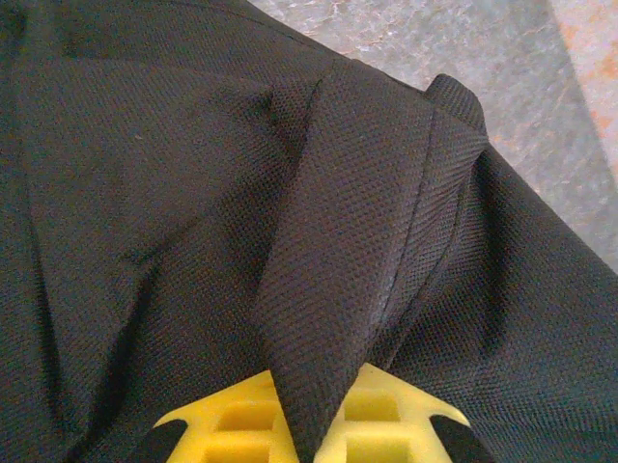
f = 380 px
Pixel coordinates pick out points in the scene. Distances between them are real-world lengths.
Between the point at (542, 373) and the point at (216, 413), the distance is 7.8 cm.
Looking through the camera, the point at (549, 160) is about 47.0 cm away.
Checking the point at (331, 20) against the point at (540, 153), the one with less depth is the point at (331, 20).
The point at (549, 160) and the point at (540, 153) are 1.9 cm apart.
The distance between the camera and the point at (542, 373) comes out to 9.2 cm.
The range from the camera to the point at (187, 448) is 5.7 cm.
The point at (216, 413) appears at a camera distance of 6.5 cm.
